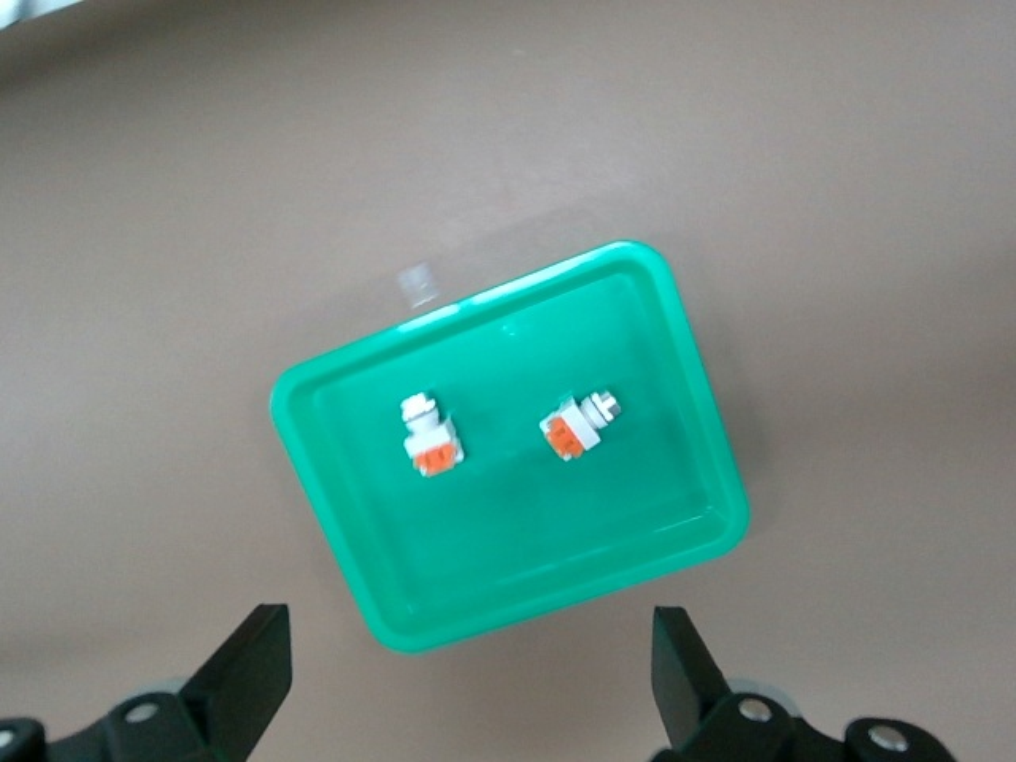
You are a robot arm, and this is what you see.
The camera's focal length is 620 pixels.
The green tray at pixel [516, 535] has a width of 33.1 cm.
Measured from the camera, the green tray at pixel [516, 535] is 54.3 cm away.
